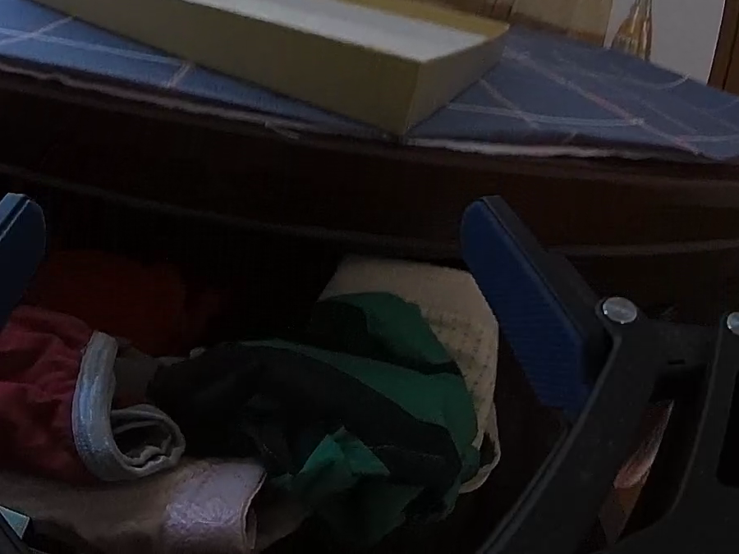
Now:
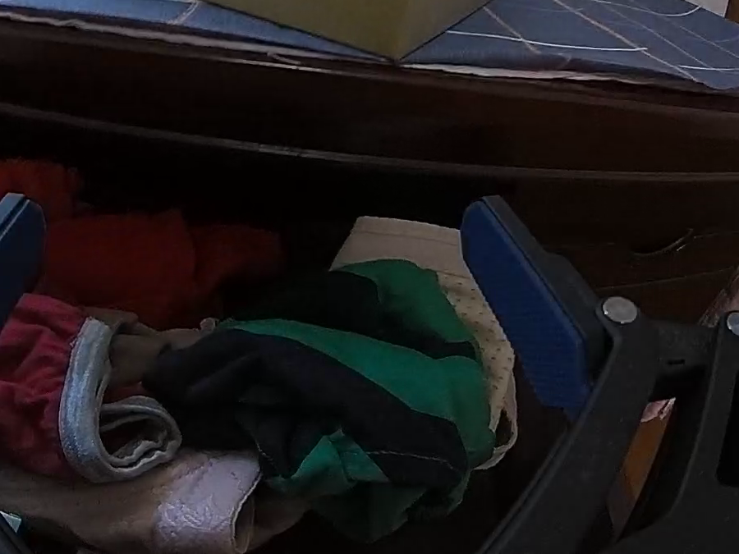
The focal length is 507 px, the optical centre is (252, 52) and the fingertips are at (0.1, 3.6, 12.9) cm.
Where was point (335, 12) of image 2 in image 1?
[336, 83]
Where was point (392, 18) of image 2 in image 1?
[400, 91]
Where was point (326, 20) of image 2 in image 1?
[326, 91]
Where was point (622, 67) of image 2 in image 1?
[624, 142]
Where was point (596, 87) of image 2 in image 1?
[599, 162]
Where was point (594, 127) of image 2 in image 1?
[595, 202]
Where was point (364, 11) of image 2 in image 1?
[368, 82]
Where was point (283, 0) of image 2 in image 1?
[281, 68]
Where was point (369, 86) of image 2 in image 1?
[368, 161]
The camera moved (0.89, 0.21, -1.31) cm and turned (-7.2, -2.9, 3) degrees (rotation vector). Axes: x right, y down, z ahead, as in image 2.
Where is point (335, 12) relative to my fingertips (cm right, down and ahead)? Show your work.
Same point in image 1: (336, 83)
Lens distortion: small
Without the rotation = (336, 83) rotated by (7.2, 2.9, -3) degrees = (363, 14)
Shift in x = 363 - 335 = 28 px
Pixels from centre = 363 - 252 = 111 px
Depth = (focal length * move right - pixels from centre * move ahead) / shift = (507 * 0.89 - 111 * (-1.31)) / 28 = (451.23 - (-145.41)) / 28 = 596.64 / 28 = 21.3 cm
Right of the camera = (x - centre x) * depth / focal length = (335 - 252) * 21.3 / 507 = 3.5 cm
Down from the camera = (y - centre y) * depth / focal length = (12 - 52) * 21.3 / 507 = -1.7 cm
From the fingertips = (right, down, depth) - fingertips = (3.5, -1.7, 21.3) - (0.1, 3.6, 12.9) = (3.4, -5.3, 8.4) cm
Would the fingertips close on that exact spot? no
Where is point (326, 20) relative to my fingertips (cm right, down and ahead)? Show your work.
Same point in image 1: (326, 91)
Lens distortion: small
Without the rotation = (326, 91) rotated by (7.2, 2.9, -3) degrees = (353, 23)
Shift in x = 353 - 326 = 27 px
Pixels from centre = 353 - 252 = 101 px
Depth = (focal length * move right - pixels from centre * move ahead) / shift = (507 * 0.89 - 101 * (-1.31)) / 27 = (451.23 - (-132.31)) / 27 = 583.54 / 27 = 21.6 cm
Right of the camera = (x - centre x) * depth / focal length = (326 - 252) * 21.6 / 507 = 3.2 cm
Down from the camera = (y - centre y) * depth / focal length = (20 - 52) * 21.6 / 507 = -1.4 cm
From the fingertips = (right, down, depth) - fingertips = (3.2, -1.4, 21.6) - (0.1, 3.6, 12.9) = (3.1, -5.0, 8.7) cm
Would the fingertips close on that exact spot? no
